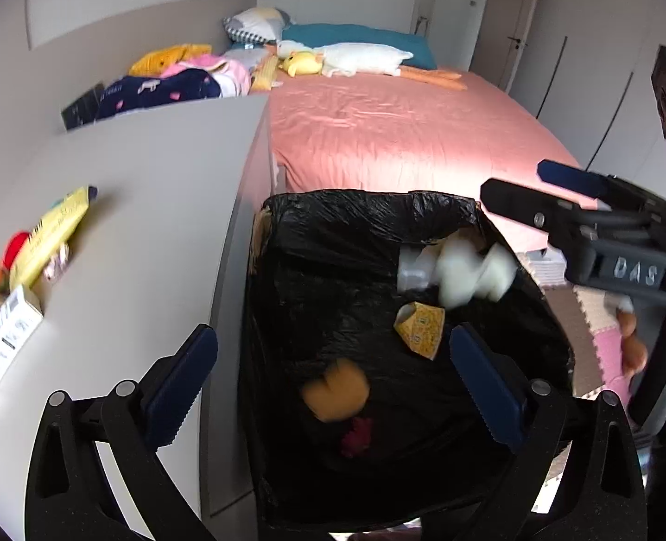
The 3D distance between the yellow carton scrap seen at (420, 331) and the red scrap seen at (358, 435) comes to 20.1 centimeters.
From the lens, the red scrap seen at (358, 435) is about 36.1 centimeters away.
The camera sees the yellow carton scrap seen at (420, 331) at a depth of 46.1 centimeters.
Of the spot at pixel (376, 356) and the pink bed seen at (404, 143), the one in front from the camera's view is the spot at pixel (376, 356).
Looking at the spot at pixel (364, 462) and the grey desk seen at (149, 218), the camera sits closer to the grey desk seen at (149, 218).
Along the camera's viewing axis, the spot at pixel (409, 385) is 41.1 centimeters out.
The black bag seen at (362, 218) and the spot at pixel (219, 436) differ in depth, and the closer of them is the spot at pixel (219, 436).
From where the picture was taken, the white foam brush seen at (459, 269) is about 42.3 centimeters away.
